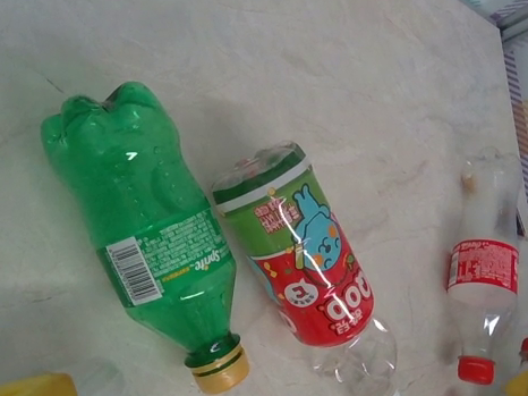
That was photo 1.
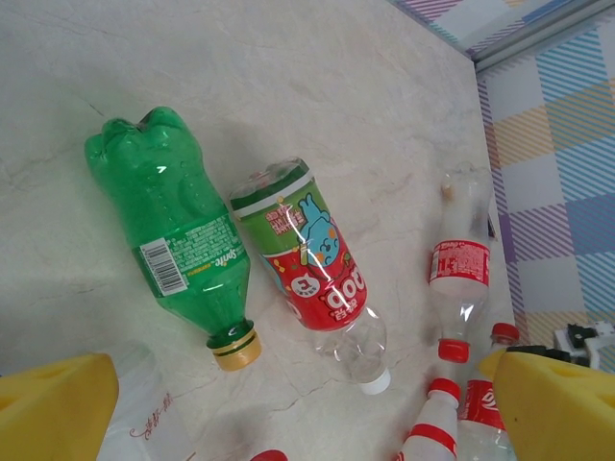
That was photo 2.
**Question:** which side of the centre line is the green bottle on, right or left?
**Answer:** left

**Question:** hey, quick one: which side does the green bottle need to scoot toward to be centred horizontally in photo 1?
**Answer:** right

